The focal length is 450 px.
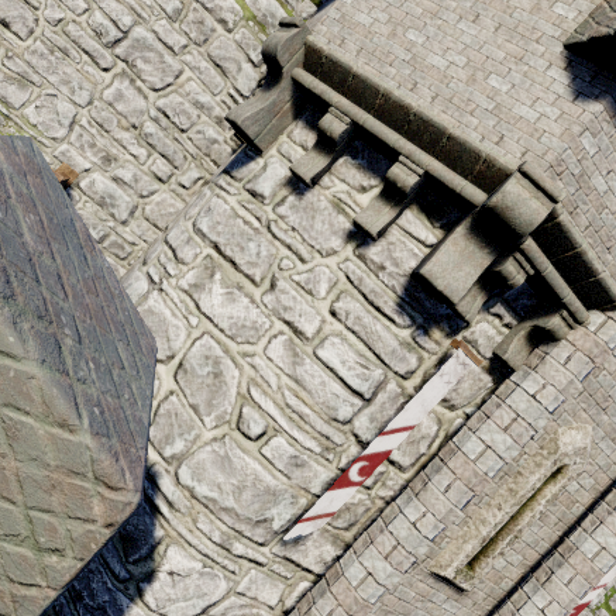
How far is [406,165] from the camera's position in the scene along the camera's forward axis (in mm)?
4636

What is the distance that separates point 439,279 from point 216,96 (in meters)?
4.56

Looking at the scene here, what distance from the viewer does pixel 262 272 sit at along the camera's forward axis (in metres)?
5.35

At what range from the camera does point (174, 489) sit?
5.19 metres

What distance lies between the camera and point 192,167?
6.91m

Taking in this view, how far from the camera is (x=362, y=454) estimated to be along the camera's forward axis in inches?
195

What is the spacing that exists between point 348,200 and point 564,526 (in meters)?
5.69

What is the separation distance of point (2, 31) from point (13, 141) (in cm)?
549

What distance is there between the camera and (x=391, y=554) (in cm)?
521

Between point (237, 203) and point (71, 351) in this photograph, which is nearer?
point (71, 351)

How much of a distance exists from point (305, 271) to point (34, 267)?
147 inches

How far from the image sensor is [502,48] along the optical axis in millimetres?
4441

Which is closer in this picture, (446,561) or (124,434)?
(124,434)

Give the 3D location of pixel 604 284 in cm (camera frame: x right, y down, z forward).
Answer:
(312, -27, 472)

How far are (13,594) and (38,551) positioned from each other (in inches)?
6.9

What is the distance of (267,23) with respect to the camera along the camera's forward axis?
6.50 metres

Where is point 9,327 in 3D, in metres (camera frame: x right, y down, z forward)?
(-0.84, 0.05, 1.28)

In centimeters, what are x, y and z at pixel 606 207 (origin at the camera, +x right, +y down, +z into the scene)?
(301, -102, 446)

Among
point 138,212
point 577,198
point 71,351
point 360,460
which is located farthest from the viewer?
point 138,212

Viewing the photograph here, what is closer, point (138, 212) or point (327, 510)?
point (327, 510)

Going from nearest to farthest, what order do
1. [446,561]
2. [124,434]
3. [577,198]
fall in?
1. [124,434]
2. [577,198]
3. [446,561]

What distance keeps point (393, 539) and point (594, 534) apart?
3.25 m

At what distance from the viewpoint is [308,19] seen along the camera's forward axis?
6.62m
